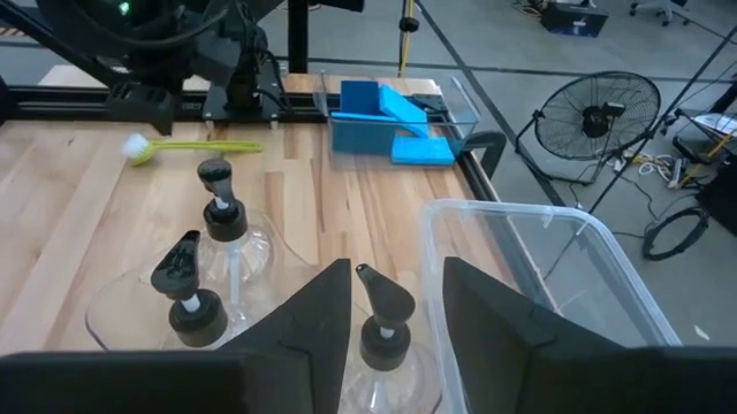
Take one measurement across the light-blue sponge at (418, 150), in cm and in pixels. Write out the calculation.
True size: about 10.3 cm
Endpoints: (392, 150), (451, 152)
Size in the image = sqrt((451 - 392)^2 + (152 - 150)^2) = 59 px
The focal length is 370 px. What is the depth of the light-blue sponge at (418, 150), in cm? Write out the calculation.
Distance = focal length * true size / size in the image = 370 * 10.3 / 59 = 64.6 cm
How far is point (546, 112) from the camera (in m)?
1.90
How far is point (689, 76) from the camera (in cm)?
328.8
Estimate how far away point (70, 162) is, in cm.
53.5
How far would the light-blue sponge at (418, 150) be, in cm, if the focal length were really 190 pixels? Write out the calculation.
Distance = focal length * true size / size in the image = 190 * 10.3 / 59 = 33.2 cm
